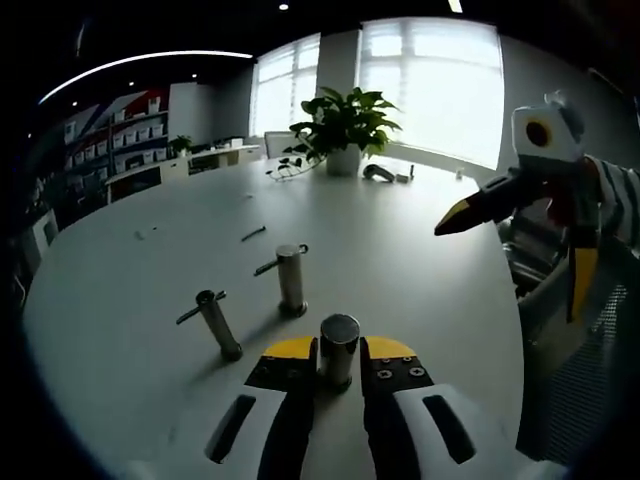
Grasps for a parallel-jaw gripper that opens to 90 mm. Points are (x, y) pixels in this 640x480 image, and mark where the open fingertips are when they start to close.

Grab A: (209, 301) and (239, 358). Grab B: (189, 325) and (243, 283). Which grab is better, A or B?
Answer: A

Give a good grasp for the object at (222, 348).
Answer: [[181, 343], [243, 317]]

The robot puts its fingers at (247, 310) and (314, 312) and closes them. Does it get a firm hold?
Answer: No

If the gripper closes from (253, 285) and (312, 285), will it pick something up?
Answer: Yes

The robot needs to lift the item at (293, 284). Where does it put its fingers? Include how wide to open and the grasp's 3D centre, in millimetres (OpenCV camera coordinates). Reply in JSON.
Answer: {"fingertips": [[279, 307], [306, 263]], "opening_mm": 61, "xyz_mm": [-33, 32, 173]}

